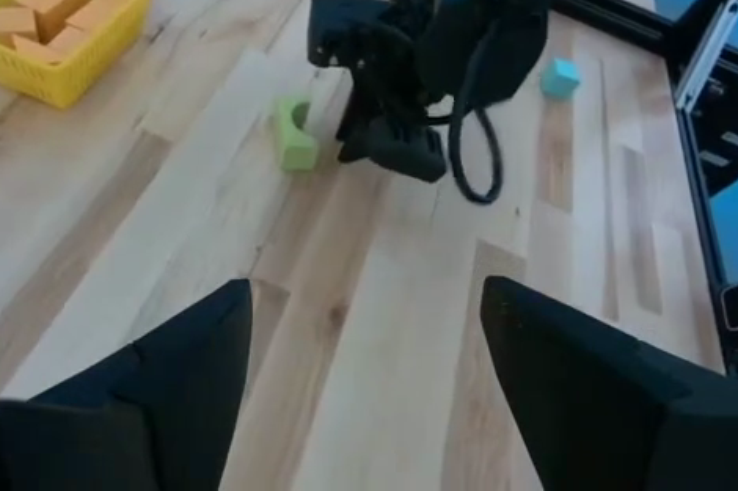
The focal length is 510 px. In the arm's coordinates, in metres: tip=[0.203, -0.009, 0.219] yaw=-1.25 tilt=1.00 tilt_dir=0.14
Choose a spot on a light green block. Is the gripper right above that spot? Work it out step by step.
Light green block: pixel (295, 145)
Spot straight below the gripper: (230, 474)
Gap right in the image ≈ 0.024 m
Gap up in the image ≈ 0.241 m
Image right, in the arm's axes = (cos(yaw), sin(yaw)) = (cos(-1.25), sin(-1.25)) = (0.315, -0.949)
Image up, in the arm's axes = (-sin(yaw), cos(yaw)) = (0.949, 0.315)
Move = gap right * image right + gap up * image up = 0.024 * (0.315, -0.949) + 0.241 * (0.949, 0.315) = (0.236, 0.053) m
Goal = tip + move = (0.203, -0.009) + (0.236, 0.053) = (0.439, 0.044) m
Length of the move = sqrt(0.236^2 + 0.053^2) = 0.242 m
Lined up (within 0.02 m)? 0.242 >= 0.02, so no
